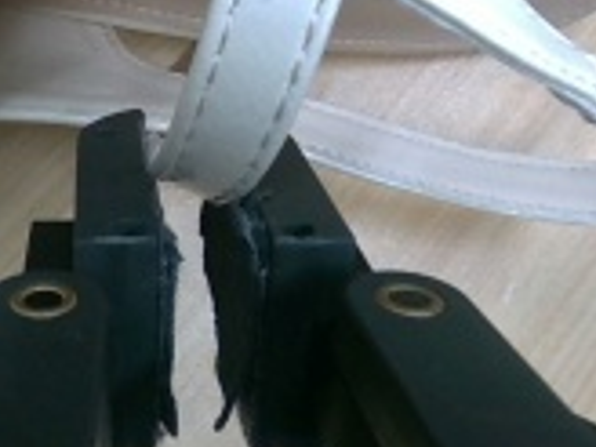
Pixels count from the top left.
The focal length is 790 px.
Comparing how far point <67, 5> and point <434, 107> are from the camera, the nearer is point <67, 5>.
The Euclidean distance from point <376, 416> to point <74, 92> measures 8.4 centimeters.
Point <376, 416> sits 7.4 centimeters from the camera.
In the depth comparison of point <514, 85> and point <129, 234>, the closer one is point <129, 234>.
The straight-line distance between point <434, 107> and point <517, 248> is 3.3 centimeters.
